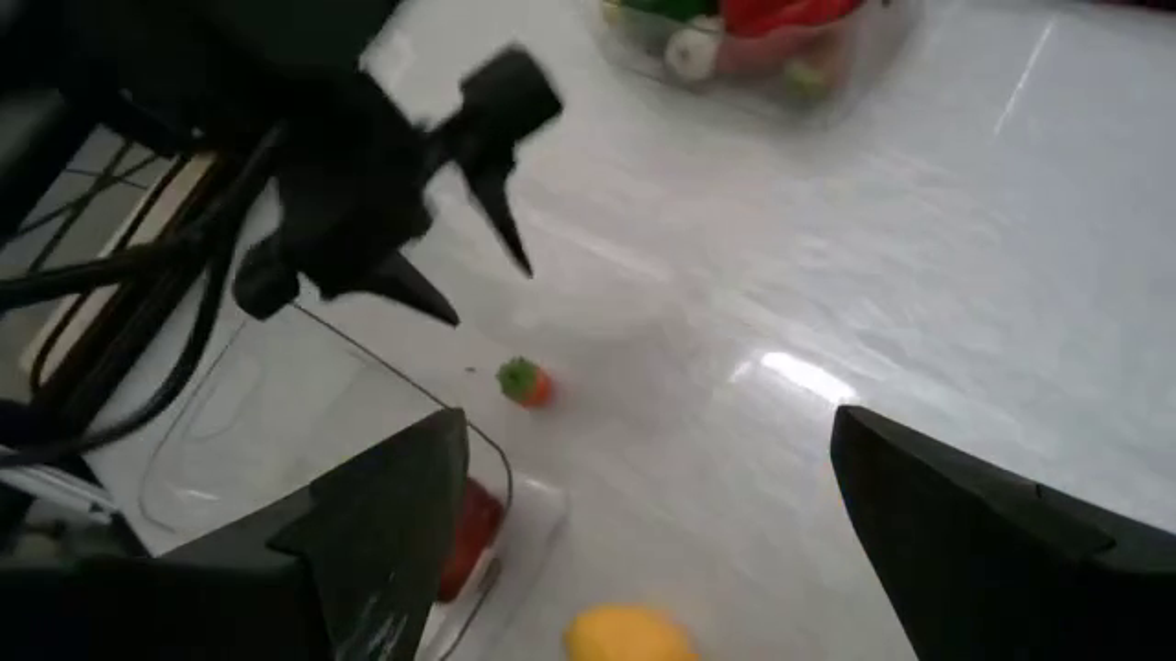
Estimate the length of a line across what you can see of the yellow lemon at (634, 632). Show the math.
Physical size ~ 6.7 cm
Edges: (566, 632), (684, 632)
Size in the image = 684 - 566 = 118 px
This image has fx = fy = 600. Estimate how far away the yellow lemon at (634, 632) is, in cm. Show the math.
Distance from the camera = focal length * physical size / size in the image = 600 * 6.7 / 118 = 34.1 cm
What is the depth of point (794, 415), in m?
0.38
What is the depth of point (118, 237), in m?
0.68
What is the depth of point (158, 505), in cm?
54.3
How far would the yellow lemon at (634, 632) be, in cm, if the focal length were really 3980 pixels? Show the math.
Distance from the camera = focal length * physical size / size in the image = 3980 * 6.7 / 118 = 226.0 cm
